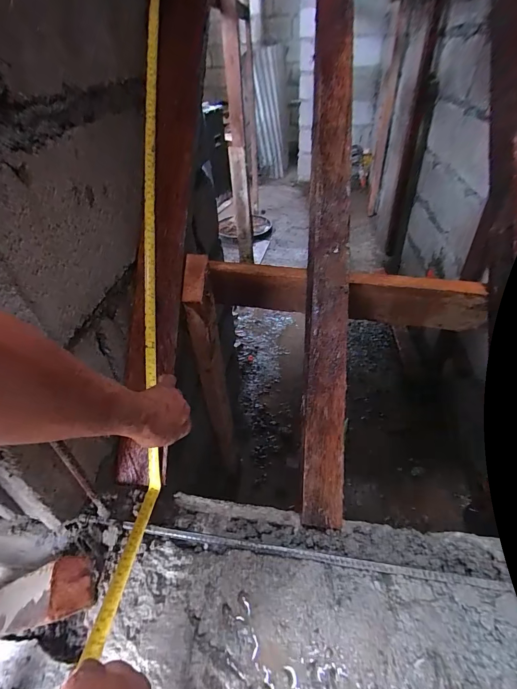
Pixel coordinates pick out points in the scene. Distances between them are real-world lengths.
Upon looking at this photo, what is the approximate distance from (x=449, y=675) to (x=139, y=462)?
461 mm

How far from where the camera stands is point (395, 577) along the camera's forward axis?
0.423m

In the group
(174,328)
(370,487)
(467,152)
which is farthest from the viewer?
(467,152)

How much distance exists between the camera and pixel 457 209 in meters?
1.561

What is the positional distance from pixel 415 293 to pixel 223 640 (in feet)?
1.780

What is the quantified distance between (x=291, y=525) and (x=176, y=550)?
0.162 meters

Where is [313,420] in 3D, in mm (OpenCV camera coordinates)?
(80, 111, 500)

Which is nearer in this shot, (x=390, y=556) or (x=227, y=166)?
(x=390, y=556)

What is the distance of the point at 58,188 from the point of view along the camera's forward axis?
38.6 centimetres

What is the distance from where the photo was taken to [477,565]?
0.437m

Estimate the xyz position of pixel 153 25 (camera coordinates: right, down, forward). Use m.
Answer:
(-0.168, -0.510, 0.547)

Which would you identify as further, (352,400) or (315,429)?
(352,400)

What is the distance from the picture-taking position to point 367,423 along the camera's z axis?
1465 mm

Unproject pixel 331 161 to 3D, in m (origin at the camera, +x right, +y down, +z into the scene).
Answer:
(0.120, -0.303, 0.568)

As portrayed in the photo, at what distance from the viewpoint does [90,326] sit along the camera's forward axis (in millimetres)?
472

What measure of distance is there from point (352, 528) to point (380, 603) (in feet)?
0.313

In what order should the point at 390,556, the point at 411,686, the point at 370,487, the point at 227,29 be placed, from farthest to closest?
the point at 227,29
the point at 370,487
the point at 390,556
the point at 411,686

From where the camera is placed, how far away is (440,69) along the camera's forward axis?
6.870 feet

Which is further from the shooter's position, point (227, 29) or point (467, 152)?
point (227, 29)

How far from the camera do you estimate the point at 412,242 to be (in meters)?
2.143

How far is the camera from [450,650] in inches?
14.79

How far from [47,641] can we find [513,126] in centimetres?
124.2

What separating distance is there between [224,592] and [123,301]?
1.448 feet
